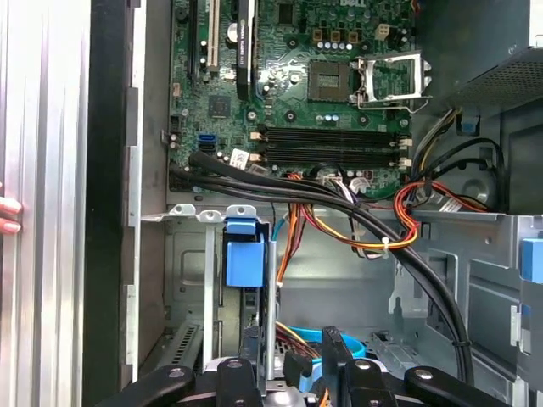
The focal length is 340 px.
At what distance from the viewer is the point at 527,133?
1.080 feet

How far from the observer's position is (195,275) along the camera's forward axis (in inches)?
13.72

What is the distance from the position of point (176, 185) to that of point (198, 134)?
0.055 meters

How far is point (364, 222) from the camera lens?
0.279m

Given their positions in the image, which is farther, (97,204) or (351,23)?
(351,23)

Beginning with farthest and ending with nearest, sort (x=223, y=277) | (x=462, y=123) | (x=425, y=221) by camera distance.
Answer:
(x=462, y=123) > (x=425, y=221) > (x=223, y=277)

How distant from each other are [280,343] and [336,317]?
0.432 feet

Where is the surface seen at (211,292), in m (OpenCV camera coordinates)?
(-0.036, 0.050, 0.199)

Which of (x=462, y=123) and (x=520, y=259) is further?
(x=462, y=123)

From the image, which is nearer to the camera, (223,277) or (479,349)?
(223,277)

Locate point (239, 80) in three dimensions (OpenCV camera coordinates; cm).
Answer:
(-2.6, -10.2, 27.1)

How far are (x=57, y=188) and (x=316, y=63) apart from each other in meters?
0.296

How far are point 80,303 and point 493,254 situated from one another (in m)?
0.377

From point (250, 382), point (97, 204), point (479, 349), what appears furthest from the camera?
point (479, 349)

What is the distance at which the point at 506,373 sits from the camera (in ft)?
0.690

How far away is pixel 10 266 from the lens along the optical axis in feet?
1.118

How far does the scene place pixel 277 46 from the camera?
1.113 ft

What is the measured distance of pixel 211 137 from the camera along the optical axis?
0.326 m

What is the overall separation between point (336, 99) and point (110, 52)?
0.736 ft

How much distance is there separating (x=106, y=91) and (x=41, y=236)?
24.3cm

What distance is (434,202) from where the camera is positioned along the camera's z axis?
33.8cm

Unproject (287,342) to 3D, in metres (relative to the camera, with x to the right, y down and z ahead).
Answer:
(0.011, 0.100, 0.246)

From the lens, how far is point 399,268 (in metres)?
0.305
